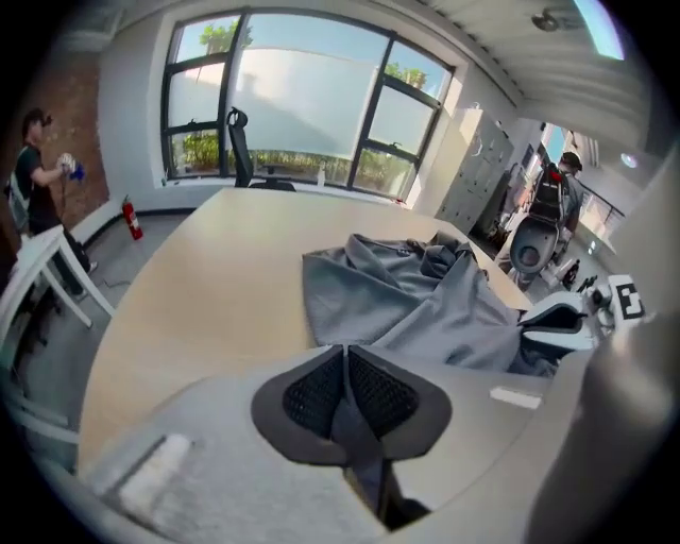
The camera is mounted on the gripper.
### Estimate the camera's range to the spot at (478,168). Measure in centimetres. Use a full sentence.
The camera is separated from the spot at (478,168) by 133.0 cm.

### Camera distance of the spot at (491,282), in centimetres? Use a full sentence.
The spot at (491,282) has a depth from the camera of 38.0 cm.

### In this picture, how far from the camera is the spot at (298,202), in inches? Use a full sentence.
The distance from the camera to the spot at (298,202) is 18.0 in.

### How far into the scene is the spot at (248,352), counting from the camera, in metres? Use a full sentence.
From the lens, the spot at (248,352) is about 0.146 m away.

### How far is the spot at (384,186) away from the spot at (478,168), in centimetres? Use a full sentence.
The real-world distance between the spot at (384,186) and the spot at (478,168) is approximately 127.1 cm.

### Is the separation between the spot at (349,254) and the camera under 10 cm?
No

